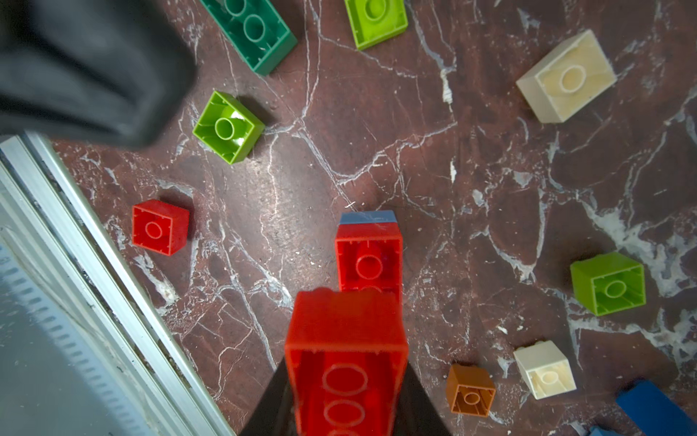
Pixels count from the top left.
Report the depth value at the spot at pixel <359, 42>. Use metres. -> about 0.149 m
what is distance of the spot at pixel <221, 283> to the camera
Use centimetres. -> about 22.7 cm
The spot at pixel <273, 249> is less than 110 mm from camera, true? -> no
